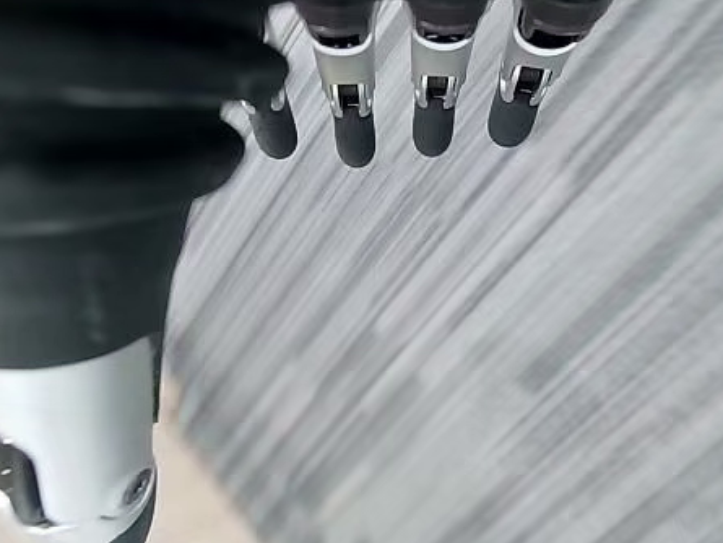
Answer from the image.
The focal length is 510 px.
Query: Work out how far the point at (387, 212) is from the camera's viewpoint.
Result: The point at (387, 212) sits about 0.687 meters away.
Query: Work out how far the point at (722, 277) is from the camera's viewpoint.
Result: The point at (722, 277) sits about 0.486 meters away.
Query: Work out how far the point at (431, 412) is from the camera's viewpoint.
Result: The point at (431, 412) sits about 0.641 meters away.
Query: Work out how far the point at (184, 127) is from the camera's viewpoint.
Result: The point at (184, 127) sits about 0.060 meters away.
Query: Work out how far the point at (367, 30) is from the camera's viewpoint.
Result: The point at (367, 30) sits about 0.119 meters away.
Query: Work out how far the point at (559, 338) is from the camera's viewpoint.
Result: The point at (559, 338) sits about 0.564 meters away.
